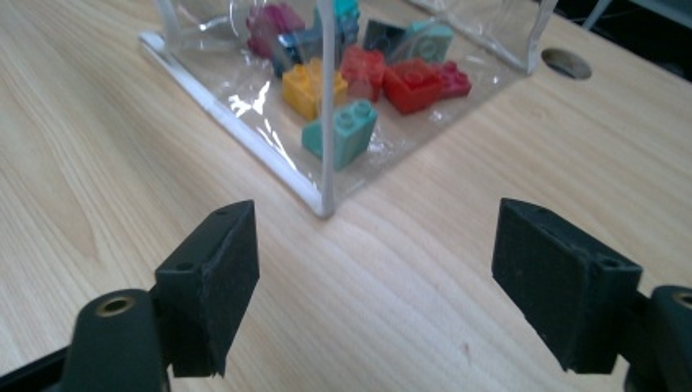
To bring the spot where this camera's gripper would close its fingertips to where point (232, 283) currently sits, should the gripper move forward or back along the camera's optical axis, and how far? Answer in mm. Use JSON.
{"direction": "back", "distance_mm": 33}

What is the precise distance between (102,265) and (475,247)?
19.4 centimetres

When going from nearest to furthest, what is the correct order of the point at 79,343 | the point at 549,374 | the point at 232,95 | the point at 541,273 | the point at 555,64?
the point at 79,343 < the point at 541,273 < the point at 549,374 < the point at 232,95 < the point at 555,64

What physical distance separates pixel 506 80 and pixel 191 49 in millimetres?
254

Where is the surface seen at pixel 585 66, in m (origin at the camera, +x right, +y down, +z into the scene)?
(0.228, -0.125, 0.334)

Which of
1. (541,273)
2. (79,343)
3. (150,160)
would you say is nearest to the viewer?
(79,343)

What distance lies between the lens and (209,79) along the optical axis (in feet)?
0.81

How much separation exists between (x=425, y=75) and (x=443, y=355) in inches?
7.34

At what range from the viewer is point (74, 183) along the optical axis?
0.623 feet

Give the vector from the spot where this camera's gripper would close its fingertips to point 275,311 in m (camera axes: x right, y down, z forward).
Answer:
(-0.042, 0.045, 0.055)

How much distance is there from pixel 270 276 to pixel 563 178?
0.679ft

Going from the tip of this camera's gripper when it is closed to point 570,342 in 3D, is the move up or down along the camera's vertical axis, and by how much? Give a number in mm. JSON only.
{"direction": "down", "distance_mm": 21}

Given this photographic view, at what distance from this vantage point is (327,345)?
162mm

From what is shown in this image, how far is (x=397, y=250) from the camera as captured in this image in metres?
0.20

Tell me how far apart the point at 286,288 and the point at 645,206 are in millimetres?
247

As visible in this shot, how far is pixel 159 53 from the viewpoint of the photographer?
25.1 cm

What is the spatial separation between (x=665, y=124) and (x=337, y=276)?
31.5 centimetres

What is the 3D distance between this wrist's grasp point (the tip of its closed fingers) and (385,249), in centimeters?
8.5

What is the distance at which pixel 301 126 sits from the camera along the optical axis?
236 mm

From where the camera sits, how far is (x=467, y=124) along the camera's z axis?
262 millimetres

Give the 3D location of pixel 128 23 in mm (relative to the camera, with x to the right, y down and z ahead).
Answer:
(-168, -135, 273)

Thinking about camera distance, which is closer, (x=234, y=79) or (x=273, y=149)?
(x=273, y=149)

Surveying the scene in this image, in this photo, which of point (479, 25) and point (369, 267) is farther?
point (479, 25)

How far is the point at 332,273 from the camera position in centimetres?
18.2

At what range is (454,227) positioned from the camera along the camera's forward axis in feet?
0.68

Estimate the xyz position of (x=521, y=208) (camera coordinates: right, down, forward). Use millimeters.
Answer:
(46, 3, 91)

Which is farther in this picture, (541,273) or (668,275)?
(668,275)
